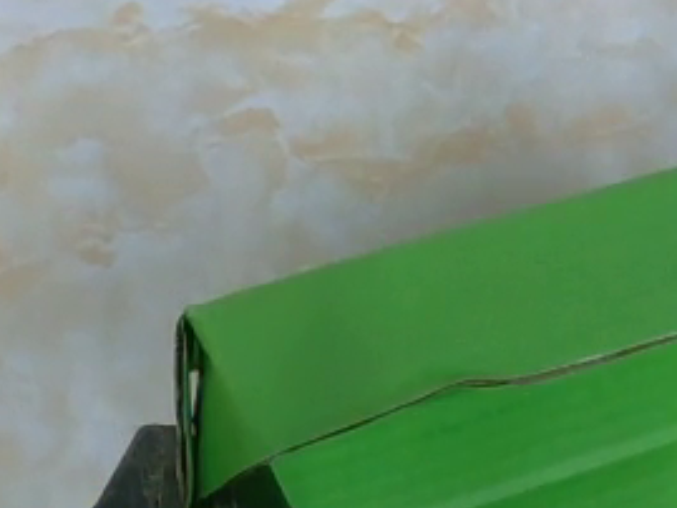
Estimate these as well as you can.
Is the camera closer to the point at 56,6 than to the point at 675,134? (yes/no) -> Yes.
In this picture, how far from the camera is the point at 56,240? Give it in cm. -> 20.4 cm.
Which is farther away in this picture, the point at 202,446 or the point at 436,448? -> The point at 436,448.
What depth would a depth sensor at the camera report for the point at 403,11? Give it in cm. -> 23.5 cm.
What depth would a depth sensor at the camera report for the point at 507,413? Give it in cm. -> 19.5 cm.
